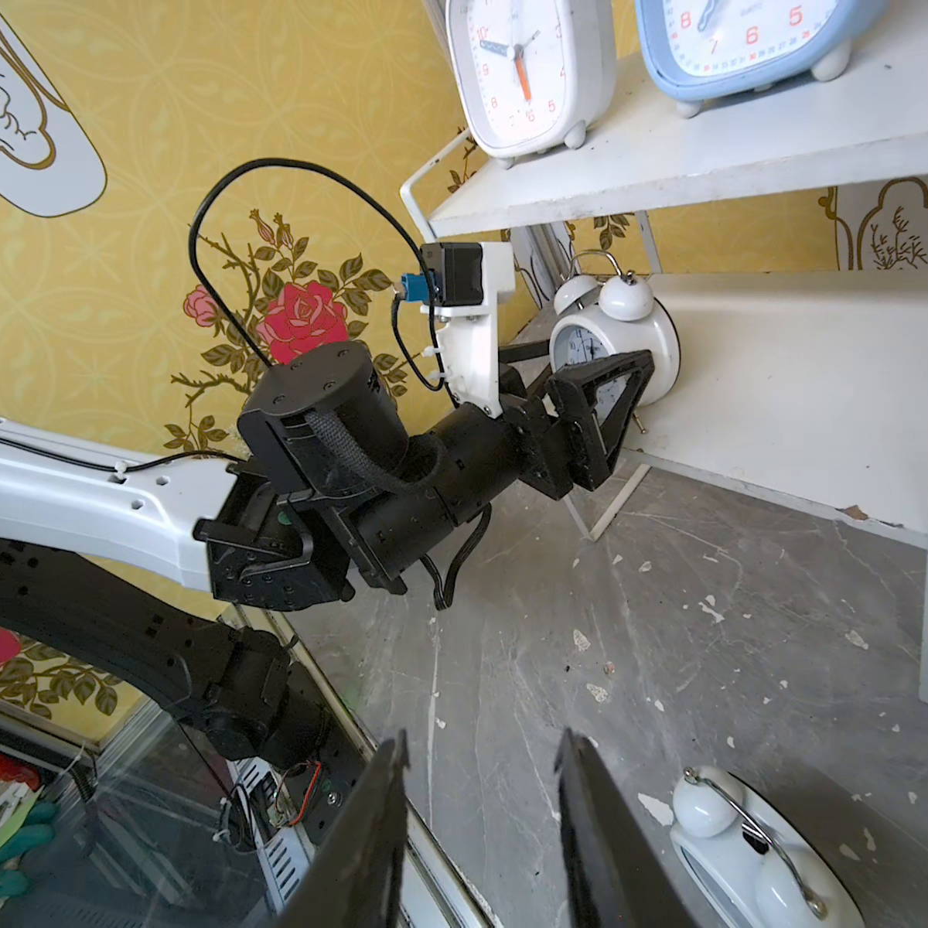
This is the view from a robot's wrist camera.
- the white square clock at (527, 71) ahead of fingertips along the gripper's axis: 27.7 cm
- wrist-cam gripper alignment to the twin-bell clock at (750, 851): 13.6 cm to the right, 18.7 cm down
- the white square clock at (527, 71) left/right from fingers: 2.6 cm to the right
- the twin-bell clock at (750, 851) depth along approach from the jaw tips: 9.1 cm
